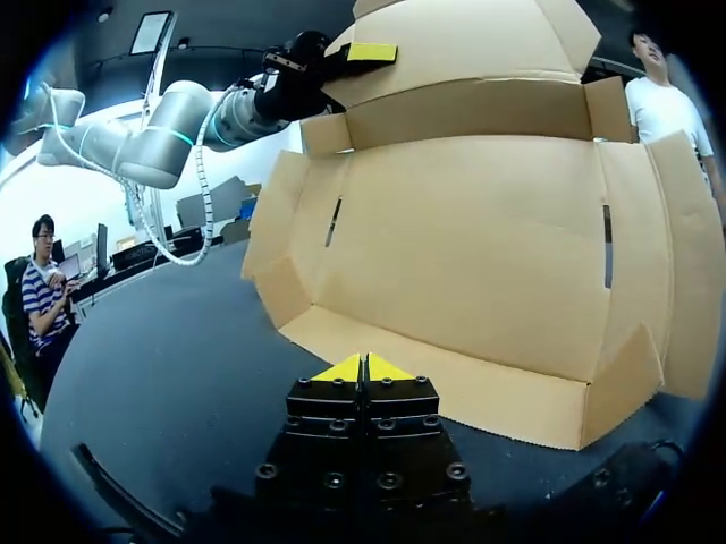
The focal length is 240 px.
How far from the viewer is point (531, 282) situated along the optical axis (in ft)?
0.32

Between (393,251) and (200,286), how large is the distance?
26.8 cm

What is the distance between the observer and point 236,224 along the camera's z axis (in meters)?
1.47

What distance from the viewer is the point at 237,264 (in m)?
0.35

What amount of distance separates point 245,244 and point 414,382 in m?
0.56

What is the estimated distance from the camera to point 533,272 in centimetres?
9.7

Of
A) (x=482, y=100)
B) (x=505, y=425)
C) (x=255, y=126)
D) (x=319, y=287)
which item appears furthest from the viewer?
(x=255, y=126)

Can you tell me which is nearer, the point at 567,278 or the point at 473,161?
the point at 567,278

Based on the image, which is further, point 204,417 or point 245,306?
point 245,306

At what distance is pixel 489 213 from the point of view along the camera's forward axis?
11.7 cm

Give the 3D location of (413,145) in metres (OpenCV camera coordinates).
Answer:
(0.036, -0.095, 0.160)

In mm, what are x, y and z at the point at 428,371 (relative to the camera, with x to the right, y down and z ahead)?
(30, 48, 106)

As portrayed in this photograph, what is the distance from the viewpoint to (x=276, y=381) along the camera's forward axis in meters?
0.11

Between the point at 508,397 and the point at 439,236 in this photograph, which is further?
the point at 439,236

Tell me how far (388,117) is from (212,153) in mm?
3392

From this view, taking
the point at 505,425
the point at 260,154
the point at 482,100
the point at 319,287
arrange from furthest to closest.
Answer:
the point at 260,154 > the point at 319,287 > the point at 482,100 > the point at 505,425

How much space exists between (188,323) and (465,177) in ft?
0.81

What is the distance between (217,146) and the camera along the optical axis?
31.1 centimetres

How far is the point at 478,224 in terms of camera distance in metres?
0.12

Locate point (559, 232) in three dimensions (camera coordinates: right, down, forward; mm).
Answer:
(98, -20, 90)

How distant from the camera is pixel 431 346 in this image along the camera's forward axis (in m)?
0.12

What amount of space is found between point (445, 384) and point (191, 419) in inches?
4.88

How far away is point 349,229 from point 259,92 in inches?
8.33
